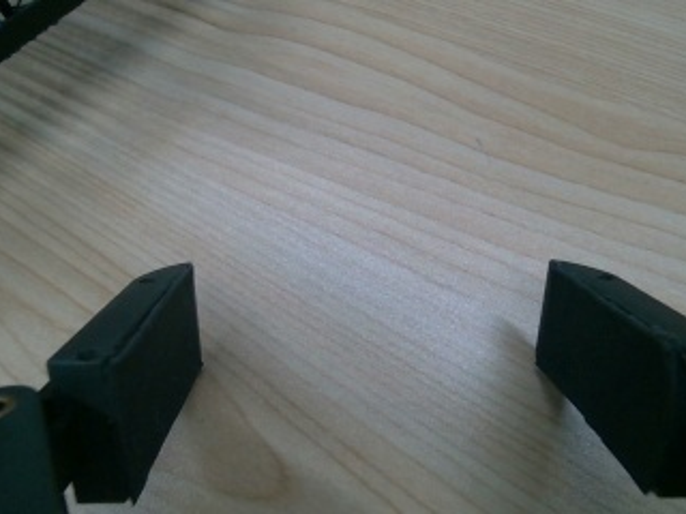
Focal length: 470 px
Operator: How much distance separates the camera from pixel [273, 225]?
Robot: 13.1 centimeters
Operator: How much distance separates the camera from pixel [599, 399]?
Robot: 7.7 centimeters
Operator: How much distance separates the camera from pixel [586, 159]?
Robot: 14.1 centimeters
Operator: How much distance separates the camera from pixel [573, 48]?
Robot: 16.2 centimeters
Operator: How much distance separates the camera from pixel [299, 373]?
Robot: 11.2 centimeters
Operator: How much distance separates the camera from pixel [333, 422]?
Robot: 10.7 centimeters
